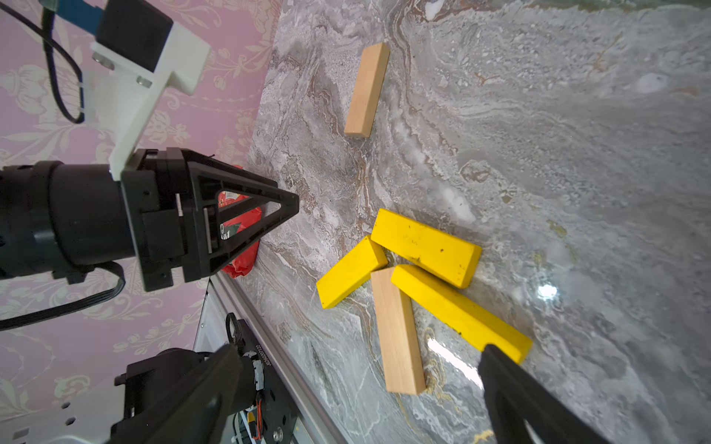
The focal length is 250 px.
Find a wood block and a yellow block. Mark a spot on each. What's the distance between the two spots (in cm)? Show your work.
Wood block: pixel (364, 259), depth: about 23.6 cm
Yellow block: pixel (480, 327), depth: about 14.6 cm
Gap in the image plane: about 6.8 cm
Depth gap = 23.6 - 14.6 = 9.0 cm
Straight-line distance = sqrt(gap in the image plane^2 + depth gap^2) = sqrt(6.8^2 + 9.0^2) = 11.3 cm
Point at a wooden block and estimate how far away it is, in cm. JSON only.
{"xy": [373, 59], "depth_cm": 26.2}
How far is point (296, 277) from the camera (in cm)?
33.7
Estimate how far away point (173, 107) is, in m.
0.473
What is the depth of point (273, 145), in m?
0.437
